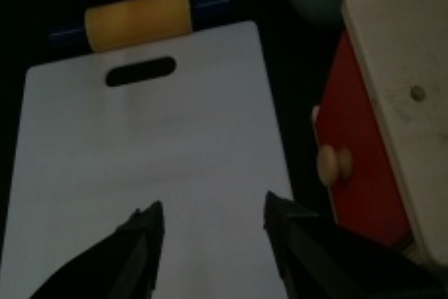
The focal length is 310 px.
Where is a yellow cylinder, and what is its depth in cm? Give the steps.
Pixel: (164, 14)
Edges: (88, 31), (190, 9)
Size in pixels = sqrt((190 - 88)^2 + (31 - 9)^2) = 104 px
Real size: about 10.8 cm
Distance from the camera = focal length * real size / size in pixels = 310 * 10.8 / 104 = 32.2 cm
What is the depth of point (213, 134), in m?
0.298
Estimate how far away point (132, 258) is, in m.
0.098
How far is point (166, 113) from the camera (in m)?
0.312
